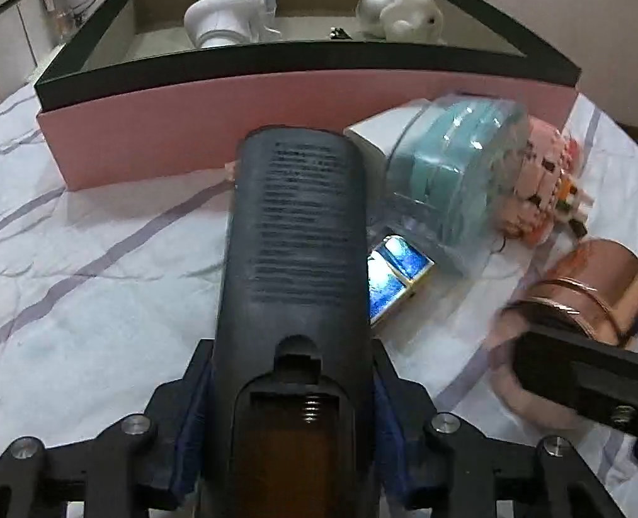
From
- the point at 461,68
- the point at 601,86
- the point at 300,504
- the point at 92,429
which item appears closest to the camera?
the point at 300,504

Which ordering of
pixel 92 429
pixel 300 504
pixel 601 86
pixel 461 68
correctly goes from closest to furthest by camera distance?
1. pixel 300 504
2. pixel 92 429
3. pixel 461 68
4. pixel 601 86

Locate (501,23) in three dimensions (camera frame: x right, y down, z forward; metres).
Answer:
(0.135, -0.166, 0.219)

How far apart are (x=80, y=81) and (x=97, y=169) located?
0.044 meters

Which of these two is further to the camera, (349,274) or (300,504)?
(349,274)

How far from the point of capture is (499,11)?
0.709 ft

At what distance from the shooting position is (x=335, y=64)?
14.5 centimetres

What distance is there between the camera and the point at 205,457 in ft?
0.272

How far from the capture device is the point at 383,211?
136 mm

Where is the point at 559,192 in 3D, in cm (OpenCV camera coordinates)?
(10.2, -2.7, 14.0)

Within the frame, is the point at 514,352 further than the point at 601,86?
No

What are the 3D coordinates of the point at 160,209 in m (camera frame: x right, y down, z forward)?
(-0.066, -0.021, 0.153)

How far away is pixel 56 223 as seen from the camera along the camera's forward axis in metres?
0.143

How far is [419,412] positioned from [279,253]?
56 millimetres

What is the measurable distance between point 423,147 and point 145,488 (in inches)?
4.90

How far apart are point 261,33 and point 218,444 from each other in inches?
9.09

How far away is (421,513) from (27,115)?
30.6cm

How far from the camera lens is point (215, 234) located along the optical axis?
0.147m

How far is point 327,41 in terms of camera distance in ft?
0.451

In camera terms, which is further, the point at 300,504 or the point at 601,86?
the point at 601,86

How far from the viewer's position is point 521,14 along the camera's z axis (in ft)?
4.027

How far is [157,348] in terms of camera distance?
116mm

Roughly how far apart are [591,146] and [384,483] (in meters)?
0.263
